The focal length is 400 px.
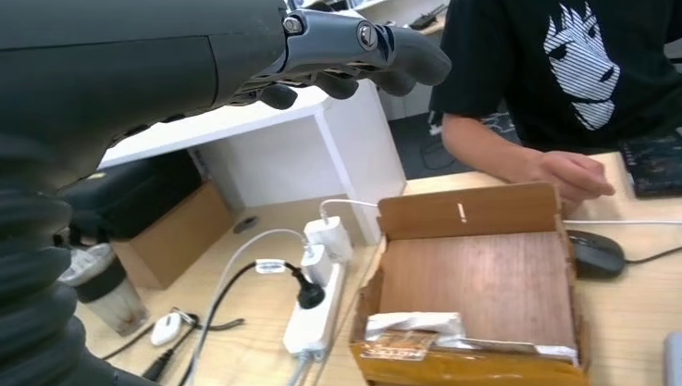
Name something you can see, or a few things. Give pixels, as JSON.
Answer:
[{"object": "open cardboard box", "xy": [477, 276]}]

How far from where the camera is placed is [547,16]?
0.685 meters

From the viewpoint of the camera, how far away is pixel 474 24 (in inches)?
27.58

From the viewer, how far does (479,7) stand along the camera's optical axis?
2.275 ft

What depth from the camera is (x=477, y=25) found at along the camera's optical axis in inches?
27.57

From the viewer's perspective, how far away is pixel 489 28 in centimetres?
69.9

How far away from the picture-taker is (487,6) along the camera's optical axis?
2.266ft

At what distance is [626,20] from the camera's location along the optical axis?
68.5cm

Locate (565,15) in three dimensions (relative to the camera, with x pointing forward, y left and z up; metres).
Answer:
(0.682, -0.392, 0.310)

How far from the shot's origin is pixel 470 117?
2.422 ft
